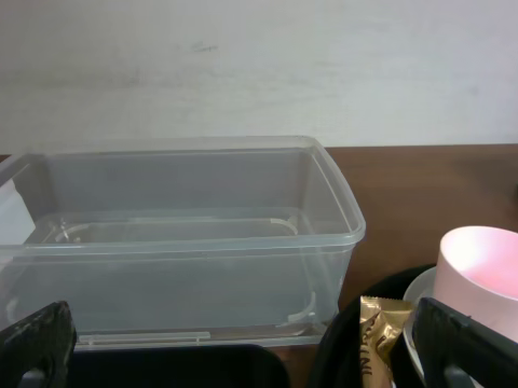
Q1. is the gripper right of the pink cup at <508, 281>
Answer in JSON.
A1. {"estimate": false}

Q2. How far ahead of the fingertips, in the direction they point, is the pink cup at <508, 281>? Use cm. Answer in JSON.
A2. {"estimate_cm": 13.0}

